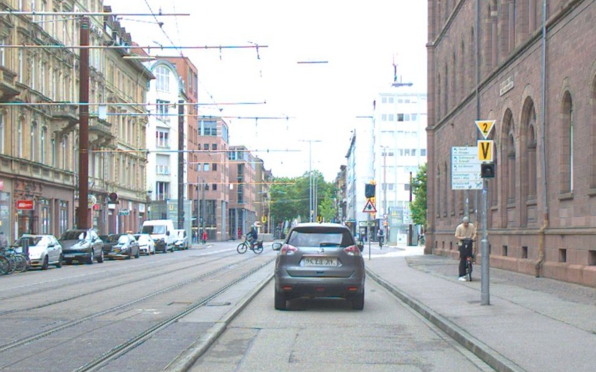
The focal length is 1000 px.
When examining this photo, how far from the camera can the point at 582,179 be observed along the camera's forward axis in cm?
2620

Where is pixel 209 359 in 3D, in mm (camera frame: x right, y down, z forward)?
(-1078, 2007, 12078)

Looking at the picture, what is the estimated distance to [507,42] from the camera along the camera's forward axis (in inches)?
1496

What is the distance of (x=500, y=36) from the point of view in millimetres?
37958

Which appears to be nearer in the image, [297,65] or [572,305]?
[572,305]

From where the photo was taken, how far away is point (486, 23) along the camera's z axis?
41.5 metres

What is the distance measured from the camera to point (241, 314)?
18.5 meters

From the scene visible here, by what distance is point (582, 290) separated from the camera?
23262mm

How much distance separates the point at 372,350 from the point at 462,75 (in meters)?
37.6

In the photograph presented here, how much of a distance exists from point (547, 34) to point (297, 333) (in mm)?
17981

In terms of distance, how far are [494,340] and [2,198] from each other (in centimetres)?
4452

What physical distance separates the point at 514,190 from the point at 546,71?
26.7 ft

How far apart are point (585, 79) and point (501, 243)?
12185 millimetres

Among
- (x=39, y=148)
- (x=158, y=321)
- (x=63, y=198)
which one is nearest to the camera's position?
(x=158, y=321)

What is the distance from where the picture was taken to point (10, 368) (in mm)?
10680

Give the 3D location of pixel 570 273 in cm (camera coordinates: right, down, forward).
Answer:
(736, 224, 2665)

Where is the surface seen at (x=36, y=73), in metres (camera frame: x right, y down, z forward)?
(-15.15, -6.18, 58.87)

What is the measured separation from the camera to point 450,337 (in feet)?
49.6

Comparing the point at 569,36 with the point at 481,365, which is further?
the point at 569,36

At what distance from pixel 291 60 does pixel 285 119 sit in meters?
3.48

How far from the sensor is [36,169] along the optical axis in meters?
58.3

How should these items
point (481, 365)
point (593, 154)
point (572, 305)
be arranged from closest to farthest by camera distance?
point (481, 365), point (572, 305), point (593, 154)
